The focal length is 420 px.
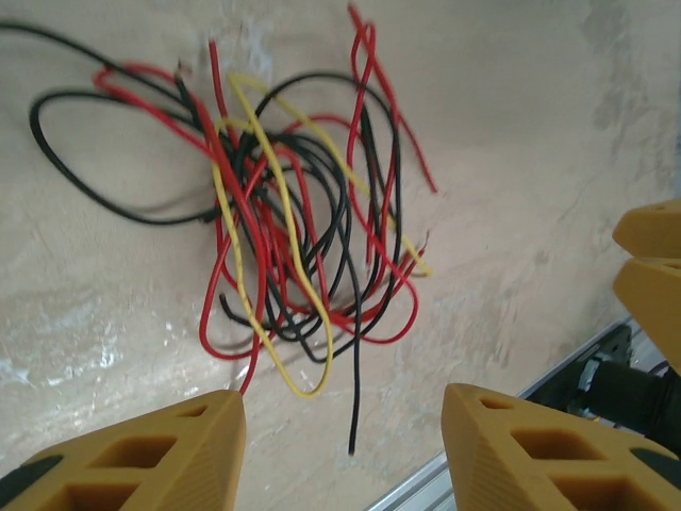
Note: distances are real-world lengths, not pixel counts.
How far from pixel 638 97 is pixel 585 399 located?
1.110 ft

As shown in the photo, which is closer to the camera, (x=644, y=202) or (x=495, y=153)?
(x=495, y=153)

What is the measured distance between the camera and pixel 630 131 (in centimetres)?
45.5

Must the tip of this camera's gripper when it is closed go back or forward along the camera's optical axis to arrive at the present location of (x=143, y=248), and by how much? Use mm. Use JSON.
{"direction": "forward", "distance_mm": 98}

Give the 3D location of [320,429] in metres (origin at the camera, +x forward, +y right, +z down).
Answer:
(0.265, -0.010, 0.113)

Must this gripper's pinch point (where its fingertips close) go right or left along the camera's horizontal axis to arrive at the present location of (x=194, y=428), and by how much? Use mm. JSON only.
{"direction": "left", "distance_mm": 26}

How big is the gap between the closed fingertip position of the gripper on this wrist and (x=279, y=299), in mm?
121

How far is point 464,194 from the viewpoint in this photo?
313 mm

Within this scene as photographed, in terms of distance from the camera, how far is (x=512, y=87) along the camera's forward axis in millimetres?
328

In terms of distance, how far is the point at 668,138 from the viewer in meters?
0.517

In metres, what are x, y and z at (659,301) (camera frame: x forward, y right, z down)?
(0.141, 0.111, 0.017)

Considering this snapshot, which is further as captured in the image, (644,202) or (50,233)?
(644,202)

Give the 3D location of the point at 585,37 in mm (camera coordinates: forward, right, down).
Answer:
(379, 230, -198)

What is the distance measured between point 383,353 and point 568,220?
250 millimetres

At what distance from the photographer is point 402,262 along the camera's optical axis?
0.282 meters

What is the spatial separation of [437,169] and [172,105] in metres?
0.180

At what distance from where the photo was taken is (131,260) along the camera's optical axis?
18.9 cm

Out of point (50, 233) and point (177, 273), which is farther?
point (177, 273)

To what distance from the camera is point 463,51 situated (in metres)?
0.292

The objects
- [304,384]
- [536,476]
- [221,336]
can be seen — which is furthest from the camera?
[304,384]

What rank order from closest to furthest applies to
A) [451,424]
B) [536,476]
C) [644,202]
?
1. [536,476]
2. [451,424]
3. [644,202]

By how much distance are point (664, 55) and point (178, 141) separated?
564mm

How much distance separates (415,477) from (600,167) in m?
0.355

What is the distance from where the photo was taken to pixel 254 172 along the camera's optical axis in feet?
0.605

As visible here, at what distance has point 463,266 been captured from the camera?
0.323 m

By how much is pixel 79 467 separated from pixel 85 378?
14.6 centimetres

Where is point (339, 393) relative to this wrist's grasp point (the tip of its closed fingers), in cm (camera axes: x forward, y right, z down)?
(17.6, 0.2, 5.7)
